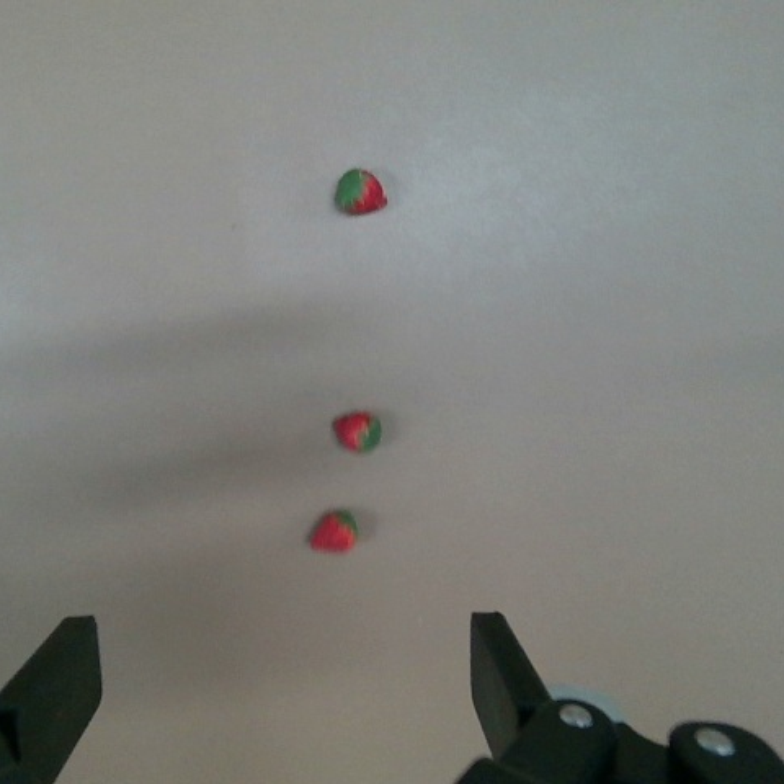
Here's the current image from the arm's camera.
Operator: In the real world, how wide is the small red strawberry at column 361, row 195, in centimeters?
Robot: 3.5 cm
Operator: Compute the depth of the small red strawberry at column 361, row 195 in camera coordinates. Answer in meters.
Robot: 0.444 m
